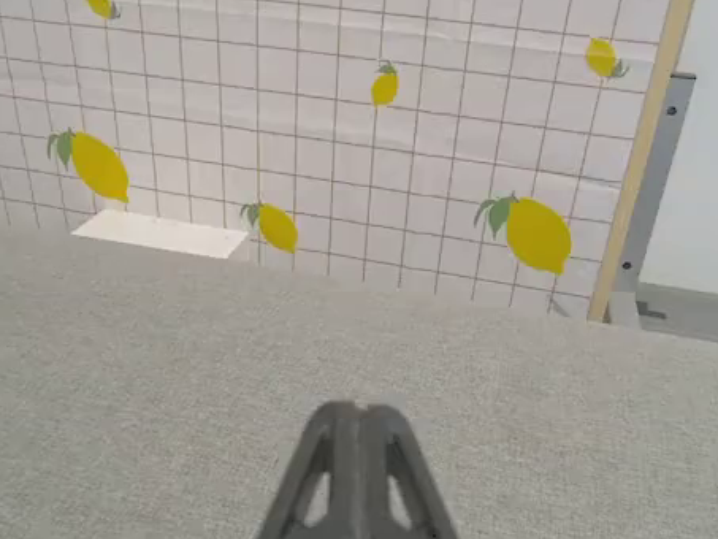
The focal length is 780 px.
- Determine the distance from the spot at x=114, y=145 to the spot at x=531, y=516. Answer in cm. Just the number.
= 87.1
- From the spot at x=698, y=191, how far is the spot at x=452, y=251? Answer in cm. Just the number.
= 35.2
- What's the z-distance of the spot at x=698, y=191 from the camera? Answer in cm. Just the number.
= 106.4
